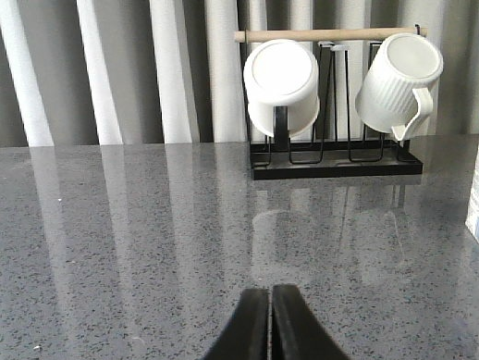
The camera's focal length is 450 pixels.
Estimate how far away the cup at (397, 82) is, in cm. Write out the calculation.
Real span ~ 8.3 cm
Edges: (370, 69), (431, 99)
Span in pixels = sqrt((431 - 370)**2 + (99 - 69)**2) = 68 px
Distance from the camera = focal length * real span / span in pixels = 450 * 8.3 / 68 = 54.9 cm
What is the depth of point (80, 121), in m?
0.77
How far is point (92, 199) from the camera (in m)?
0.53
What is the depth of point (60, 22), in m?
0.71
